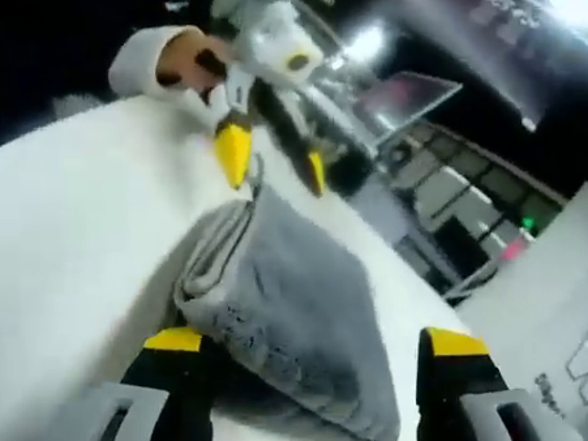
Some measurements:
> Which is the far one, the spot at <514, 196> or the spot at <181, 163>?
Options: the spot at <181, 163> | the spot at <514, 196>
the spot at <514, 196>
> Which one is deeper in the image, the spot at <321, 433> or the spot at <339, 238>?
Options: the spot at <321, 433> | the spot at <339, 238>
the spot at <339, 238>
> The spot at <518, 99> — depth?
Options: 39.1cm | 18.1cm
39.1cm
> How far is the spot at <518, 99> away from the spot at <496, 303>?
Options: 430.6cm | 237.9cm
237.9cm
